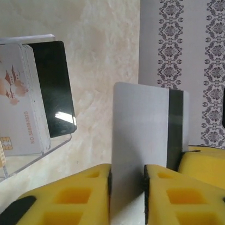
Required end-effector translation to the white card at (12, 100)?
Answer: left by 86 mm / up by 0 mm / forward by 70 mm
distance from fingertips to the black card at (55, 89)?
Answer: 120 mm
